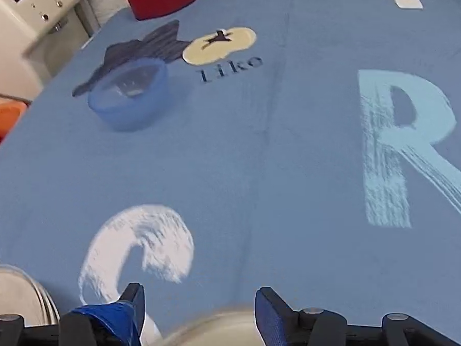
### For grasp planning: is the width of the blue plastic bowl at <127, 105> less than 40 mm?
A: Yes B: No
B: No

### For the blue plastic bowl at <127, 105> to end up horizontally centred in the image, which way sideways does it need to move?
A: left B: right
B: right

